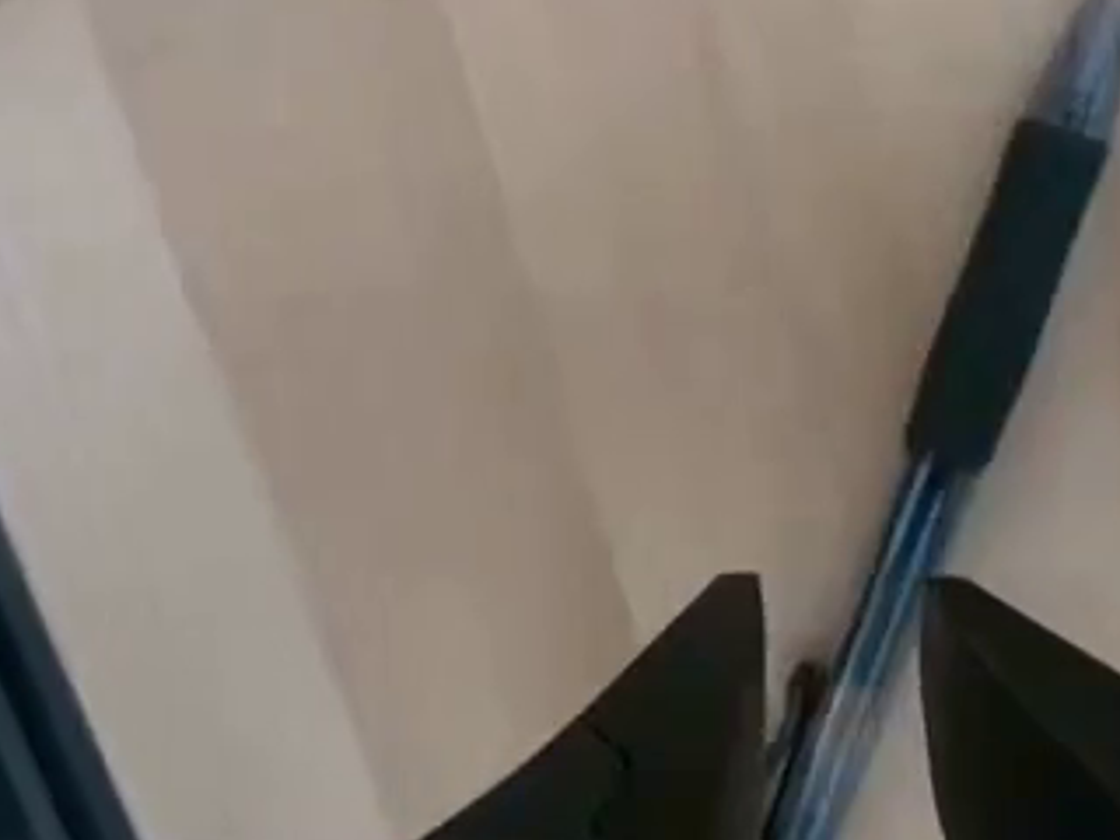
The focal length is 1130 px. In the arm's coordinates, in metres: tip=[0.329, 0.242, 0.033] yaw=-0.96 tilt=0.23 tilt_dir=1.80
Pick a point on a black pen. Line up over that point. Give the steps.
Black pen: pixel (981, 348)
Spot straight below the gripper: (875, 487)
Error right in the image ≈ 0.012 m
Error up in the image ≈ 0.019 m
Image right, in the arm's axes = (cos(yaw), sin(yaw)) = (cos(-0.96), sin(-0.96)) = (0.574, -0.819)
Image up, in the arm's axes = (-sin(yaw), cos(yaw)) = (0.819, 0.574)
Move = error right · image right + error up · image up = 0.012 · (0.574, -0.819) + 0.019 · (0.819, 0.574) = (0.022, 0.001) m
Goal = tip + move = (0.329, 0.242) + (0.022, 0.001) = (0.351, 0.243) m
Distance to move = √(0.022² + 0.001²) = 0.022 m
Lined up before moving (within 0.02 m)? 0.022 ≥ 0.02, so no
